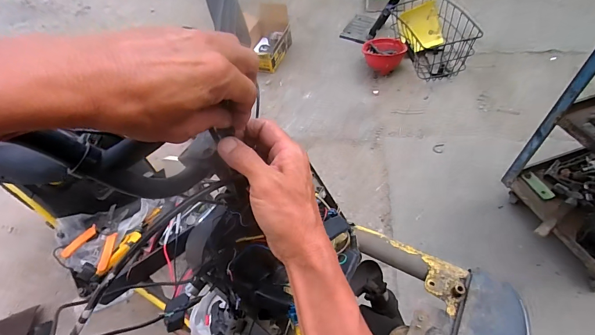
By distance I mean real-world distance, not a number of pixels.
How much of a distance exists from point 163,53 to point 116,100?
1.68 inches

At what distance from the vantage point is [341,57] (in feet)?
5.701

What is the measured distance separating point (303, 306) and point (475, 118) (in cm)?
141.0

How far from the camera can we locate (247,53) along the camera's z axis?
27.1cm

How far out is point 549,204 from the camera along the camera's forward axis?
1.044 m

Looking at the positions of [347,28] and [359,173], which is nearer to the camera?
[359,173]

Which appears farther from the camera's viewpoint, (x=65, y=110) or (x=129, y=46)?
(x=129, y=46)

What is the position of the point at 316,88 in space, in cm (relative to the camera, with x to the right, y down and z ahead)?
(9.6, -39.0, 165.7)

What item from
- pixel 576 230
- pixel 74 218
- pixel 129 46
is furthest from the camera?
pixel 576 230

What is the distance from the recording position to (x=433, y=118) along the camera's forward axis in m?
1.458

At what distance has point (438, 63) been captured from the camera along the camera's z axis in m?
1.542

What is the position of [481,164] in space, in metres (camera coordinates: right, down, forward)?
(0.690, -0.010, 1.256)

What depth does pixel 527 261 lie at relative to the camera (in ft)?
3.508

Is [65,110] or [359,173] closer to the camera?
[65,110]

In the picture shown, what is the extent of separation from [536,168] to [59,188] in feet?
4.647

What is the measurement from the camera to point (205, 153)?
1.141ft

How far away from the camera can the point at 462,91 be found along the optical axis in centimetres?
151.6

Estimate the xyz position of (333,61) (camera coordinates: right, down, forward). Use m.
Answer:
(0.188, -0.545, 1.729)

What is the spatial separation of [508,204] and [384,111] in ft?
2.037

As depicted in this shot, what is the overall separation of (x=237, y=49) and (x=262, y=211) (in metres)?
0.133

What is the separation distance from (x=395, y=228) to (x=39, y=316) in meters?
1.230

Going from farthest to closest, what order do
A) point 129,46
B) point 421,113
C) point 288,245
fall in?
point 421,113, point 288,245, point 129,46

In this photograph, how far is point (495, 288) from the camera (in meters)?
0.495
